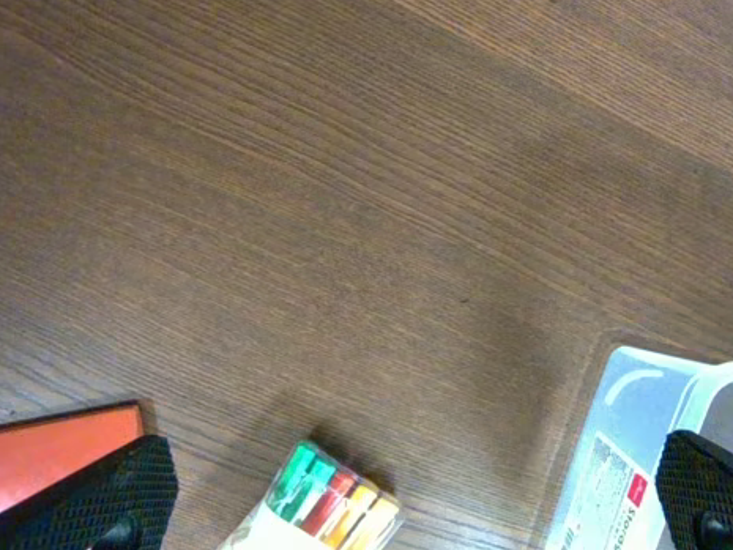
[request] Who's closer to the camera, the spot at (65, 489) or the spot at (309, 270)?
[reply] spot at (65, 489)
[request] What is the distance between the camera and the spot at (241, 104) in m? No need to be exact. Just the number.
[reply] 0.28
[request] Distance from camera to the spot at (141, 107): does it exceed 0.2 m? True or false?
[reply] true
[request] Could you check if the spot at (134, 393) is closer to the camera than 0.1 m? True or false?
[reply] false
